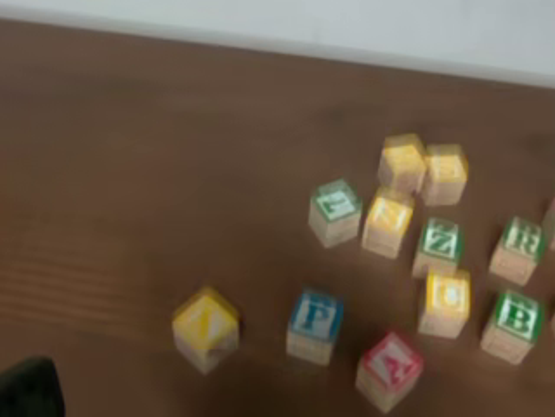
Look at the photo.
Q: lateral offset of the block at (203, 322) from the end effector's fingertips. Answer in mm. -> 81 millimetres left
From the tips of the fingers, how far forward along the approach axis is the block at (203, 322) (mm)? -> 211 millimetres
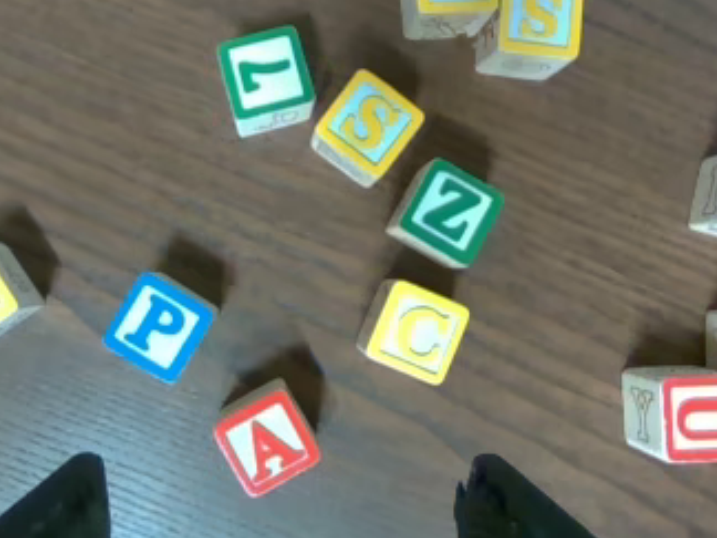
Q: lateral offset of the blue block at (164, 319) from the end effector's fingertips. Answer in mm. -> 40 millimetres left
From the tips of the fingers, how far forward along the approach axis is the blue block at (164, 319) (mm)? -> 147 millimetres
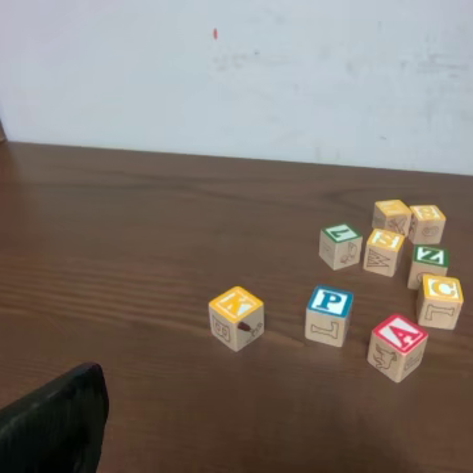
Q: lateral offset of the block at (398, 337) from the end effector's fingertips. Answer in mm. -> 72 millimetres right
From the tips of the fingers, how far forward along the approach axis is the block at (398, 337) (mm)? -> 163 millimetres
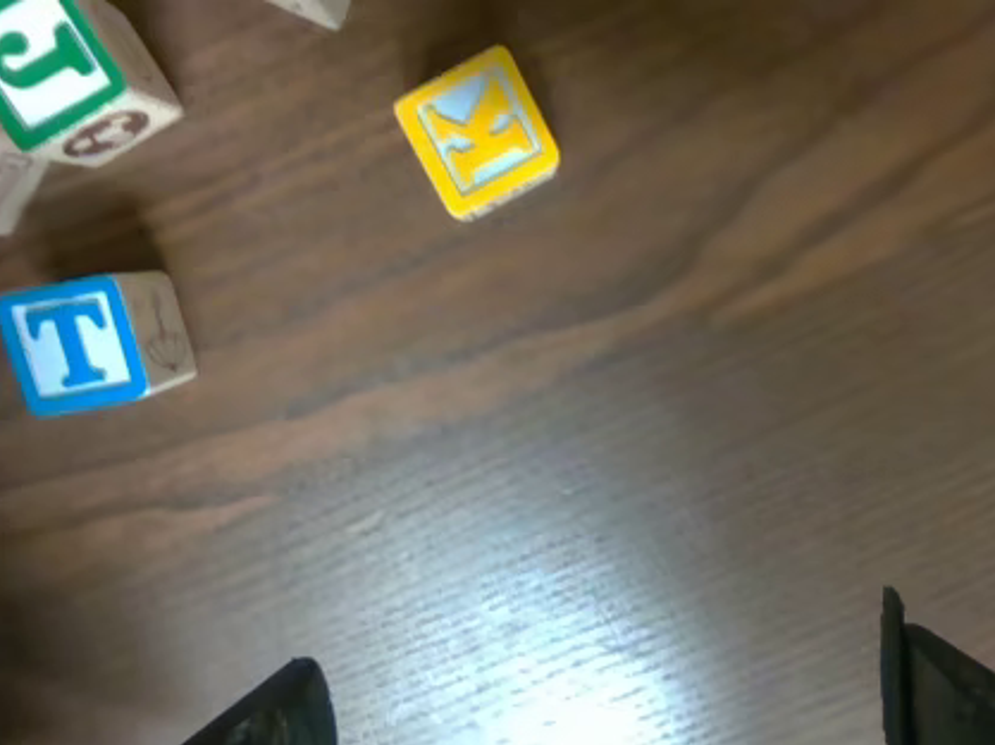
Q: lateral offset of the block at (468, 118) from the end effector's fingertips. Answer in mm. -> 29 millimetres left
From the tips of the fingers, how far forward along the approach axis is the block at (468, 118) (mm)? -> 124 millimetres
